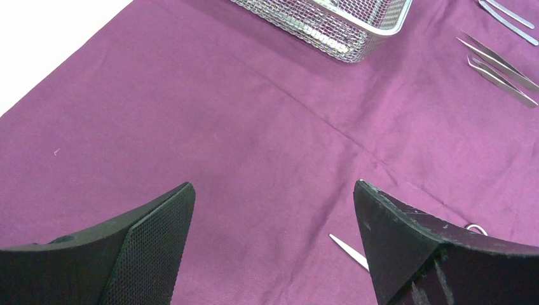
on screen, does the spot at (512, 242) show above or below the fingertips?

Below

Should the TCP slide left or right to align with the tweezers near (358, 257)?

right

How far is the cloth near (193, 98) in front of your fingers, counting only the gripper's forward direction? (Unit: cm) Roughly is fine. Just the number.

14

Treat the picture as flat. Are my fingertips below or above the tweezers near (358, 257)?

Above

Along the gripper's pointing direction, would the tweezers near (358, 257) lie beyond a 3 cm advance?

Nope

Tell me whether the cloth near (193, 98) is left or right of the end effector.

left

